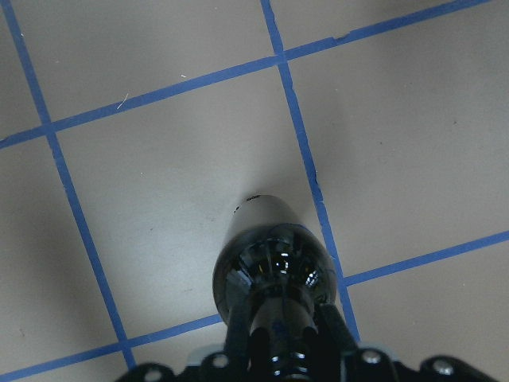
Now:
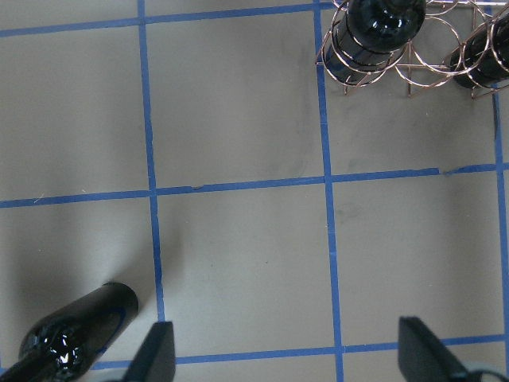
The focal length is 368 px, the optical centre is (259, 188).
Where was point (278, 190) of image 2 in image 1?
[458, 15]
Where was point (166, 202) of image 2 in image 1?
[303, 67]
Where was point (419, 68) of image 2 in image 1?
out of view
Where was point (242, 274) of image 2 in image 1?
[426, 147]
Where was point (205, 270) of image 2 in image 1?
[374, 152]
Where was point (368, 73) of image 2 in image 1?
out of view
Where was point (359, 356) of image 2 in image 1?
out of view
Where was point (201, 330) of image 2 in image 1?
[383, 233]
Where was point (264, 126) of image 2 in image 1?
out of view
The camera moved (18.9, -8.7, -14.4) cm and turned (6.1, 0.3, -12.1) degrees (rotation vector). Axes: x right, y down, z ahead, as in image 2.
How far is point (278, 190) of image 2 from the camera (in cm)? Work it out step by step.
Match in image 1: (458, 15)
Lens distortion: small
Corrected for the turn = (458, 15) rotated by (-6.1, -0.3, 12.1) degrees = (475, 104)
Parallax in x = 475 − 278 = 197 px
Pixels from centre = 475 − 259 = 216 px
Depth = (focal length × move right − pixels from centre × move ahead) ÷ parallax = (368 × 18.9 − 216 × (-14.4)) ÷ 197 = (6955.2 − (-3110.4)) ÷ 197 = 10065.6 ÷ 197 = 51.1 cm
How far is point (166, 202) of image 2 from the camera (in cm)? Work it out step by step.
Match in image 1: (303, 67)
Lens distortion: small
Corrected for the turn = (303, 67) rotated by (-6.1, -0.3, 12.1) degrees = (320, 120)
Parallax in x = 320 − 166 = 154 px
Pixels from centre = 320 − 259 = 61 px
Depth = (focal length × move right − pixels from centre × move ahead) ÷ parallax = (368 × 18.9 − 61 × (-14.4)) ÷ 154 = (6955.2 − (-878.4)) ÷ 154 = 7833.6 ÷ 154 = 50.9 cm
